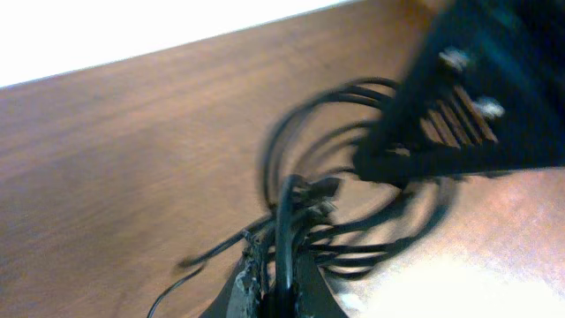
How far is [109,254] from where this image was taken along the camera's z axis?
0.293 metres

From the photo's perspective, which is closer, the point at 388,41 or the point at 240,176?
the point at 240,176

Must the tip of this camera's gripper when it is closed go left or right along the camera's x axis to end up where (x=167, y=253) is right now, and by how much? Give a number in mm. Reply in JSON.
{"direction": "left", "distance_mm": 122}

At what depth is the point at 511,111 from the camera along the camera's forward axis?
9.5cm

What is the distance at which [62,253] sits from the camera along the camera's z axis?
287mm

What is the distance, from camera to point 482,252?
0.364 m

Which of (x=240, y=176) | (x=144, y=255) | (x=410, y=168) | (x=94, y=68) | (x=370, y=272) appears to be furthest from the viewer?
(x=94, y=68)

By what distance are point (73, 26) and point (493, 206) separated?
0.635 meters

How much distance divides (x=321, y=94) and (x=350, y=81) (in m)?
0.073

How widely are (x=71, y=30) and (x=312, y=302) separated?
48.3cm

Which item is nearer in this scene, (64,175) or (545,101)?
(545,101)

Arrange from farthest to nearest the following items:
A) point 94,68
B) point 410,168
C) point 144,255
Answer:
1. point 94,68
2. point 144,255
3. point 410,168

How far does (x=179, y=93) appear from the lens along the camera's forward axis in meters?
0.435

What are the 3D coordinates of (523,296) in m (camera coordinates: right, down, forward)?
(0.288, 0.164, 0.340)

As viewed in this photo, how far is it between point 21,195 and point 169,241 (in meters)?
0.172

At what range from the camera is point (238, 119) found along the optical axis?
0.424 metres

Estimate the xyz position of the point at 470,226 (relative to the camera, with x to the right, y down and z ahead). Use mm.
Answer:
(252, 90, 383)

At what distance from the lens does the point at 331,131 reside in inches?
17.68

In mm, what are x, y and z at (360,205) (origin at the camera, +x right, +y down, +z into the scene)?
(101, 60, 375)

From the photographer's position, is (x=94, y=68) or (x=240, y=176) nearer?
(x=240, y=176)

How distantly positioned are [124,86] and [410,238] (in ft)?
1.494

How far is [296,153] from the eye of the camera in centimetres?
41.8

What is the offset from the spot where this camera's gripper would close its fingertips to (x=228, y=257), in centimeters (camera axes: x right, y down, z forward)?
(-5.9, 7.3, 21.6)

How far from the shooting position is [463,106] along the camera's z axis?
4.28 inches

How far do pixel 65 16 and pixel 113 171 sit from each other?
0.217 m

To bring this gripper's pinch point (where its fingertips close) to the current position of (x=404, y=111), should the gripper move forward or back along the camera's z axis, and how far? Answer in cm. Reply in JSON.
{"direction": "forward", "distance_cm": 3.1}

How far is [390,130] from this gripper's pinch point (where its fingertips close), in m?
0.078
